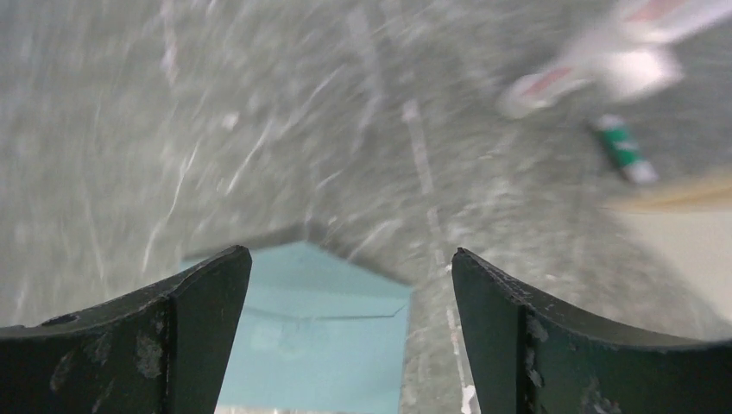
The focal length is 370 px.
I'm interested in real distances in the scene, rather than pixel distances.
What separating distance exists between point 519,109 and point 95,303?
439 millimetres

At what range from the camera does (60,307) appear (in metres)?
0.325

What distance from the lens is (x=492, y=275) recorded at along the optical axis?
4.23 inches

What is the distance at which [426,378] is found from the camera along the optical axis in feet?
1.204

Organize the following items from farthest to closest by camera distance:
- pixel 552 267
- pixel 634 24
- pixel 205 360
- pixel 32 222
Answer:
1. pixel 552 267
2. pixel 32 222
3. pixel 634 24
4. pixel 205 360

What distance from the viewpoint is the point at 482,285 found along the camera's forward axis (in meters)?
0.111

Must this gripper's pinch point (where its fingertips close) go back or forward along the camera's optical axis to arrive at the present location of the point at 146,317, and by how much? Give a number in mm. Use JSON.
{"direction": "back", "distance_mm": 69}

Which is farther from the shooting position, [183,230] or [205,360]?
[183,230]

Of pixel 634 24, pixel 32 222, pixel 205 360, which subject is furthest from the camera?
pixel 32 222

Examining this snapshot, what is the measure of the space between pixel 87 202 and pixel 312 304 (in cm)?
22.4

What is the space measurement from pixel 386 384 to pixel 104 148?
0.345 meters

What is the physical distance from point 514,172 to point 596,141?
0.355ft

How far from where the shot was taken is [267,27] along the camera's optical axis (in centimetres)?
37.0

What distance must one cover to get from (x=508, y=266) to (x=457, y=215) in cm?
7.7

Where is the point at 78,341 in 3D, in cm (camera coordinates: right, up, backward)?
(-4.8, -2.2, -6.1)

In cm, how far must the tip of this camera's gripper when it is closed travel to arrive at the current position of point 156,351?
7.9

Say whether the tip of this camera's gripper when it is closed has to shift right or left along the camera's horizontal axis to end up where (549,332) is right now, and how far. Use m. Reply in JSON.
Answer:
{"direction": "right", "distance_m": 0.042}

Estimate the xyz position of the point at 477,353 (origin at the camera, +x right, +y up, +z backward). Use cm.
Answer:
(3.5, -4.5, -11.5)

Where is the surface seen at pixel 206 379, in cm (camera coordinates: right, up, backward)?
(-4.7, -5.1, -11.0)

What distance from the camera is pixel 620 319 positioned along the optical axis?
0.403 meters

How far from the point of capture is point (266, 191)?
0.358m

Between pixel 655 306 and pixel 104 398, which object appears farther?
pixel 655 306

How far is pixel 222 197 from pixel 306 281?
4.46 inches

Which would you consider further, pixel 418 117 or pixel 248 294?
pixel 418 117

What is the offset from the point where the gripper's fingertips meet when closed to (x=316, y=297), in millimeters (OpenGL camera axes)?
(-41, -68, -208)

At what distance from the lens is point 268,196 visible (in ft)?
1.175

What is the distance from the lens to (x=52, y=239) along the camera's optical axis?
328 mm
